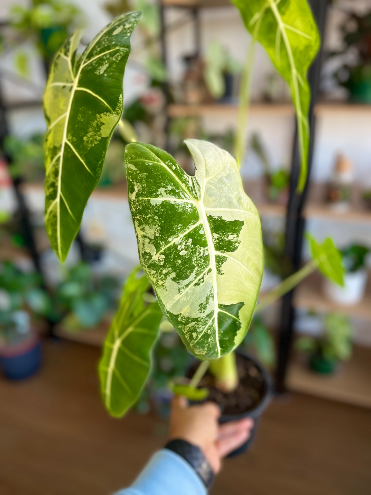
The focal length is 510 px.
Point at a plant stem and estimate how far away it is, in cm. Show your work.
Pixel: (245, 97)
Edges: (237, 164), (261, 16)
Size in pixels = √((261 - 237)² + (164 - 16)²) = 150 px
Real size ≈ 20.3 cm
Depth = focal length · real size / size in pixels = 510 · 20.3 / 150 = 69.0 cm
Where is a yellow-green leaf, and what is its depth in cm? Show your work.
Pixel: (128, 348)
Edges: (115, 416), (143, 277)
Size in pixels = √((143 - 115)² + (416 - 277)²) = 142 px
Real size ≈ 15.9 cm
Depth = focal length · real size / size in pixels = 510 · 15.9 / 142 = 57.1 cm
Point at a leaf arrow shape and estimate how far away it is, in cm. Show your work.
Pixel: (81, 123)
Edges: (55, 252), (113, 20)
Size in pixels = √((113 - 55)² + (252 - 20)²) = 239 px
Real size ≈ 21.4 cm
Depth = focal length · real size / size in pixels = 510 · 21.4 / 239 = 45.7 cm
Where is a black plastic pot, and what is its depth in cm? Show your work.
Pixel: (251, 411)
Edges: (239, 455), (262, 365)
Size in pixels = √((262 - 239)² + (455 - 365)²) = 93 px
Real size ≈ 14.4 cm
Depth = focal length · real size / size in pixels = 510 · 14.4 / 93 = 79.0 cm
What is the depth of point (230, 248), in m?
0.431
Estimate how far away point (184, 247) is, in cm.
42.5
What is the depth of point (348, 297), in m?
1.082
